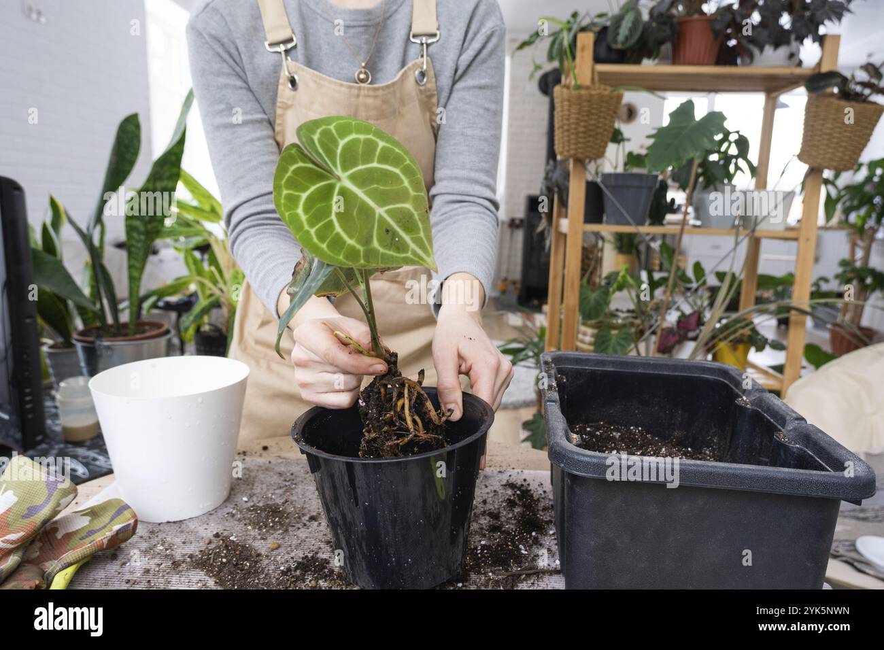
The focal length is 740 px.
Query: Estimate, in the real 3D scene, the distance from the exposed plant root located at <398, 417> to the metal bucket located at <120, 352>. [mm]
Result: It's about 977 mm.
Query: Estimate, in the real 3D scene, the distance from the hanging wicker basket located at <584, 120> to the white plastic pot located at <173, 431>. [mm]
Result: It's about 1091 mm.
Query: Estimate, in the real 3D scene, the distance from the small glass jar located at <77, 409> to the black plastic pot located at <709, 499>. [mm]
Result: It's about 991 mm.
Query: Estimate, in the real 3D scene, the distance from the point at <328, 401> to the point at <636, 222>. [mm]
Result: It's about 1144 mm.
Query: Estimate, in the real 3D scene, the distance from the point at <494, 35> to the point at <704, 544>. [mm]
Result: It's about 611 mm.
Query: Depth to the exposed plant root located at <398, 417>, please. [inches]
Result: 23.2 in.
